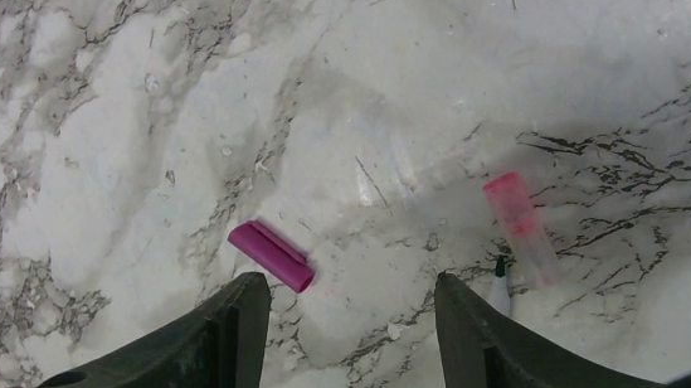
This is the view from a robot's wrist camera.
Question: Suppose the magenta cap at (272, 256) leans over sideways onto the pale pink cap at (517, 221). Which side of the magenta cap at (272, 256) should be propped, left or right, camera's view?
Answer: right

Question: Of the magenta cap at (272, 256) and the pale pink cap at (517, 221), how many sit further right in the photo than the pale pink cap at (517, 221): one or none?
Answer: none

